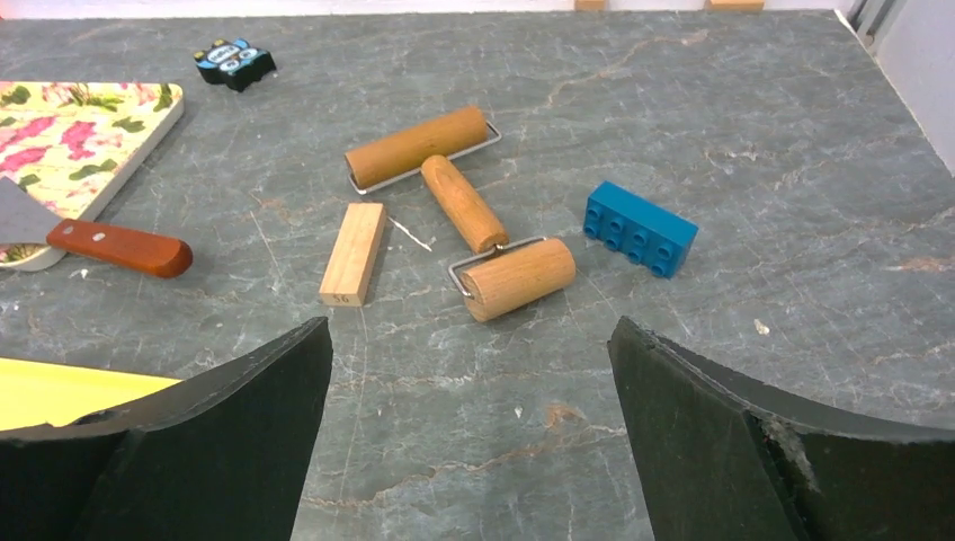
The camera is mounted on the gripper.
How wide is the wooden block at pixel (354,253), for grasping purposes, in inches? About 1.1 inches.
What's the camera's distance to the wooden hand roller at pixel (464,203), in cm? 30.3 centimetres, roughly.
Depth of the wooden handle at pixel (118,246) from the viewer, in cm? Depth: 30.3 centimetres.
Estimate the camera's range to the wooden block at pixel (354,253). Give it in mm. I'd say 305 millimetres.
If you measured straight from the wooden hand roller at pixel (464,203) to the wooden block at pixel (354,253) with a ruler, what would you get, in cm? It's about 7.6 centimetres.
